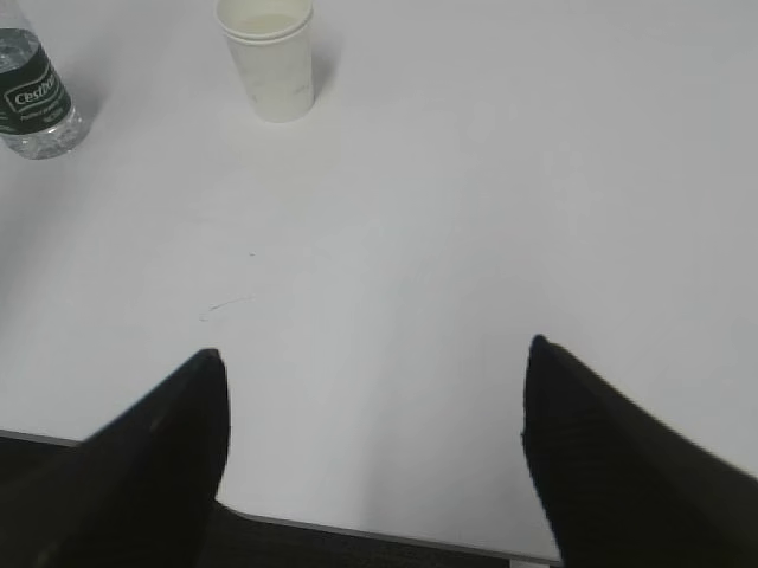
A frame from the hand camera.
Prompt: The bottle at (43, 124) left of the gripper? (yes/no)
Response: Yes

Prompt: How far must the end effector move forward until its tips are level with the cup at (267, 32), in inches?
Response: 15

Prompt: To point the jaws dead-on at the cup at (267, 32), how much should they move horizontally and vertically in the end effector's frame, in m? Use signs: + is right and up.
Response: (-0.08, 0.05)

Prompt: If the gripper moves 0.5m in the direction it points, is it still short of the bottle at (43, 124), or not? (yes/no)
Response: No

